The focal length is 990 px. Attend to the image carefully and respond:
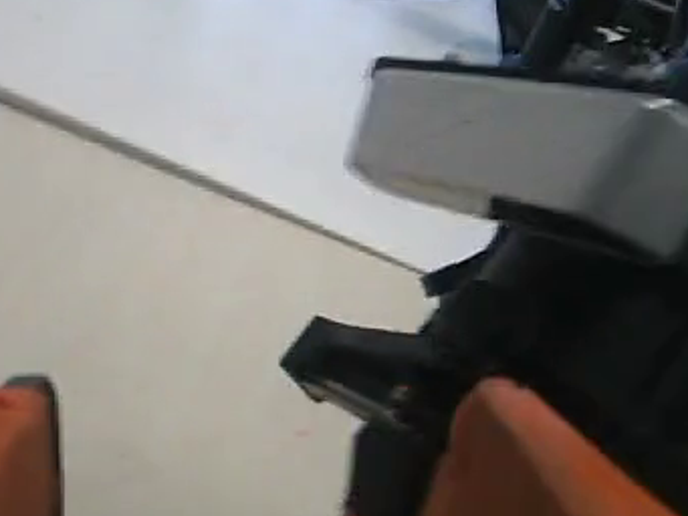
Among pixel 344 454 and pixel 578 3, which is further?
pixel 578 3

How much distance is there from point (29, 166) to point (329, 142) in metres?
0.323

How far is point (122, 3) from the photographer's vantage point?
1.035 metres

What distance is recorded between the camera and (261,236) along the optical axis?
0.754 m

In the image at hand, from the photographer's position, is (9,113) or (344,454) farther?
(9,113)

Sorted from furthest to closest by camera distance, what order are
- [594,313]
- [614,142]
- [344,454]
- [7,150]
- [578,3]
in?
[578,3] → [7,150] → [344,454] → [594,313] → [614,142]

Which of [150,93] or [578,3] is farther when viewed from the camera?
[578,3]

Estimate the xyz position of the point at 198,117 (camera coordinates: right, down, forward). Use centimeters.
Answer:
(-13.0, -12.5, 87.5)

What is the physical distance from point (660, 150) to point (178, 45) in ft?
2.837

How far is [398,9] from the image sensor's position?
1445 mm

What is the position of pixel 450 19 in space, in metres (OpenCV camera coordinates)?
(0.164, -0.367, 1.518)

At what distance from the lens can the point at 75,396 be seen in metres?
0.536

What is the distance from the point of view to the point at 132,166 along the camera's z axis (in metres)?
0.767

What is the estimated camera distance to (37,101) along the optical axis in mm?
779

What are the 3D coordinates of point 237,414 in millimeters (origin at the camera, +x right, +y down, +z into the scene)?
(-62, 90, 577)

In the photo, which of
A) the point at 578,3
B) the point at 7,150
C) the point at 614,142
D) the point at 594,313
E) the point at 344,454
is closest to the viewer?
the point at 614,142

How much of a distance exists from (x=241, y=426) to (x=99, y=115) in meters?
0.346

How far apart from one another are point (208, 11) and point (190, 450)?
70.8 cm

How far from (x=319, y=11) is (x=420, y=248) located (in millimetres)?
569

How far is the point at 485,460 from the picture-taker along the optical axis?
0.376 feet

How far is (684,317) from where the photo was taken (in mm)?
222

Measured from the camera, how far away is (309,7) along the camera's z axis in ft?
4.211

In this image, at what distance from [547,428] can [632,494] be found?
0.013 meters
